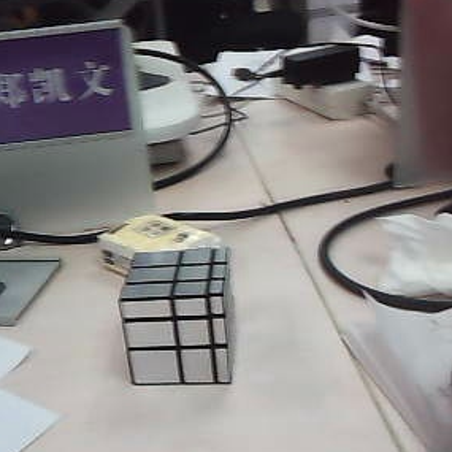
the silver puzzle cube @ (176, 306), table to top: 6 cm.
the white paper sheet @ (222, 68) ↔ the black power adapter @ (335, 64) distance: 31 cm.
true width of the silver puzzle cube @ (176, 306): 6 cm.
